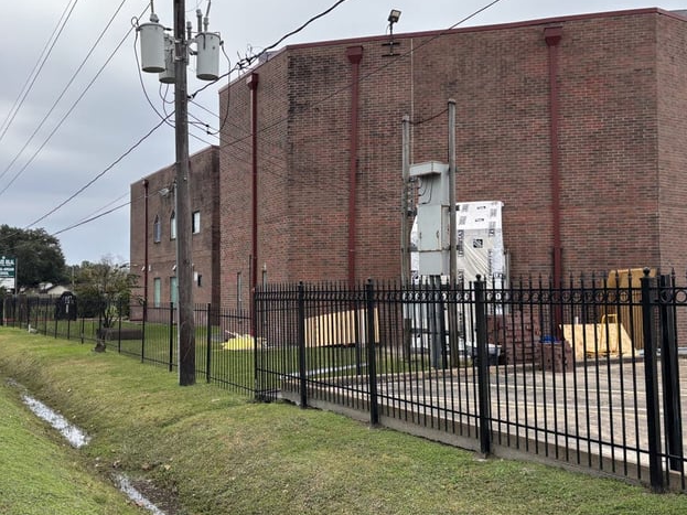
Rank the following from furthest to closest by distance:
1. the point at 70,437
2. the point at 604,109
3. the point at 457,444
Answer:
1. the point at 604,109
2. the point at 70,437
3. the point at 457,444

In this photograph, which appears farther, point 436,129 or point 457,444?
point 436,129

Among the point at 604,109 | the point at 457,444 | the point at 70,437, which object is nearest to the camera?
the point at 457,444

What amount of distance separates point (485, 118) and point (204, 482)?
44.8 ft

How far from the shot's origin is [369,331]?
8.19 metres

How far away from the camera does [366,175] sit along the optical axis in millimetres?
19313

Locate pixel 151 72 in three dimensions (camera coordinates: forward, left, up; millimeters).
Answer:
(12471, 3627, 3503)

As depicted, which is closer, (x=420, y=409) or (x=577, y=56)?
(x=420, y=409)

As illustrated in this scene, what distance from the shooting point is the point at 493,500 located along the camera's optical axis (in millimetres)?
5638

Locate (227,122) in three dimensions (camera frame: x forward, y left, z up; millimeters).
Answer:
(24074, 4203, 4881)

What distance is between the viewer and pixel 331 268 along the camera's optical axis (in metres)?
19.5

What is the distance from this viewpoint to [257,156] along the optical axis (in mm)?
21801

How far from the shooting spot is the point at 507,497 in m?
5.63

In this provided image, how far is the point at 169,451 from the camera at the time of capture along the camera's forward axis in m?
9.03

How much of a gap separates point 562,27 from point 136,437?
48.6 ft

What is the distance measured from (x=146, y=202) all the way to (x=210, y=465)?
2949 centimetres

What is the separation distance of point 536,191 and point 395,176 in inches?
151

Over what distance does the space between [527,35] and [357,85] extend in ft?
15.6

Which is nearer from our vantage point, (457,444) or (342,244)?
(457,444)

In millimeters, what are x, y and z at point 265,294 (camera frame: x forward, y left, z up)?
(10721, 1263, -603)

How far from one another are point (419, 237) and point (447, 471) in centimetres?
830

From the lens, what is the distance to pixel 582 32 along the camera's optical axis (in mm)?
17926

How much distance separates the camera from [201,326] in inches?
653
